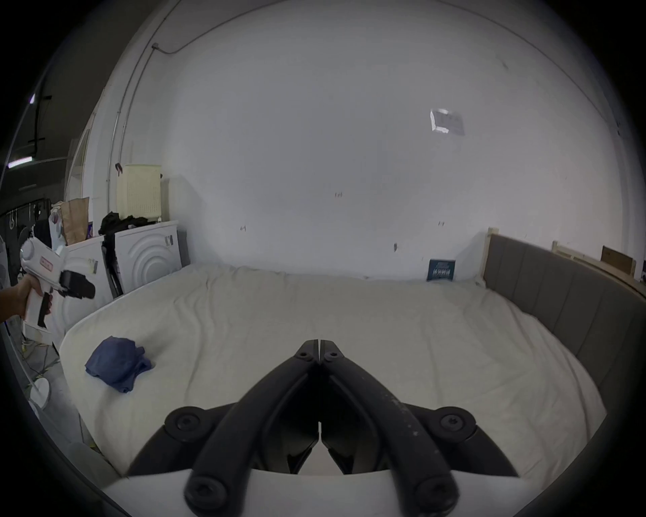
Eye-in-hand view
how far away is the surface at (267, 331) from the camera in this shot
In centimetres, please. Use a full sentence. From the viewpoint of this photo, the surface at (267, 331) is 55.7 centimeters away.
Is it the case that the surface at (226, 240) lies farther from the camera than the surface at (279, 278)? Yes
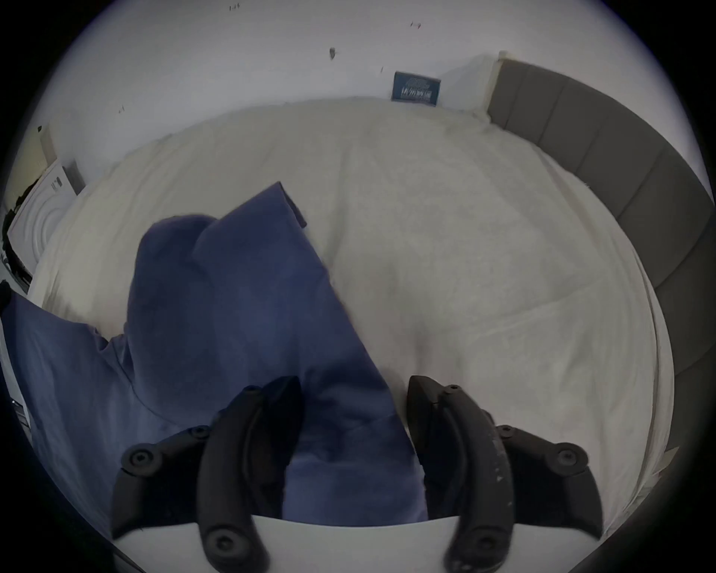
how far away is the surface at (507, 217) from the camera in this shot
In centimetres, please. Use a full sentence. From the viewpoint of this photo, the surface at (507, 217) is 18.1 centimeters away.
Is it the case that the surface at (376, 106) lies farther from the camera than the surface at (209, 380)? Yes
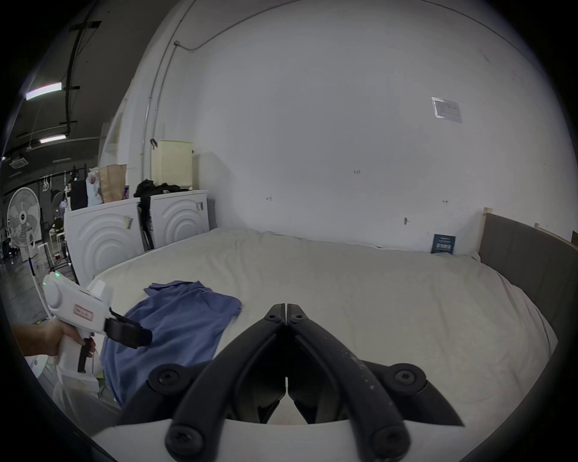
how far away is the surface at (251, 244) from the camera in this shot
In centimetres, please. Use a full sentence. From the viewpoint of this photo, the surface at (251, 244) is 97.2 centimeters away.
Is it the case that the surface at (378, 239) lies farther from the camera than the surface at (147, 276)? Yes
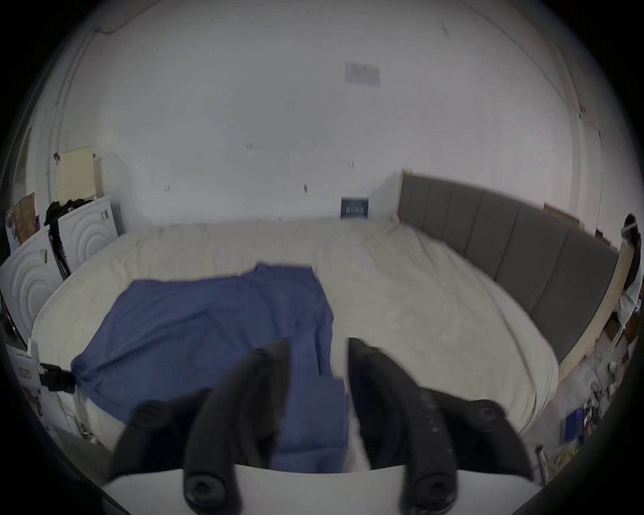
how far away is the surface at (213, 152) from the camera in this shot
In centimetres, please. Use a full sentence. From the viewpoint of this photo, the surface at (213, 152) is 92.4 centimeters away.
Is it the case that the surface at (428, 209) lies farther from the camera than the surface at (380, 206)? No
